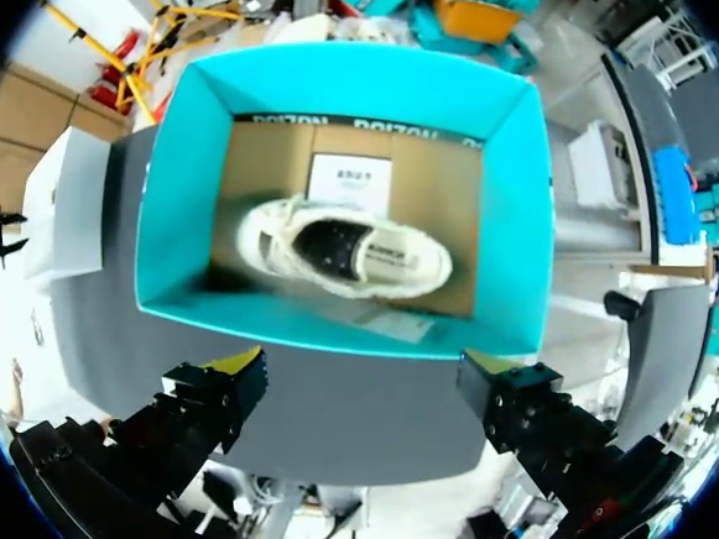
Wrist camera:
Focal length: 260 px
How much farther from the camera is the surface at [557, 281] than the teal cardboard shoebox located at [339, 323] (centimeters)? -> 9.3
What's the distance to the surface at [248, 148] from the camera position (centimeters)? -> 33.7
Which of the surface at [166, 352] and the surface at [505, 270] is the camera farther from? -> surface at [166, 352]
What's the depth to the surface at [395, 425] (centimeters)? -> 35.6
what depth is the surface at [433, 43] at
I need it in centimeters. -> 31.3
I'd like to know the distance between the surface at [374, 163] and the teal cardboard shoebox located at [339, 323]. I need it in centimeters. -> 21.9
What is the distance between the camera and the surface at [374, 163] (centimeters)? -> 34.0
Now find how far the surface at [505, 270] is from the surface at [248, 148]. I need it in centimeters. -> 38.6
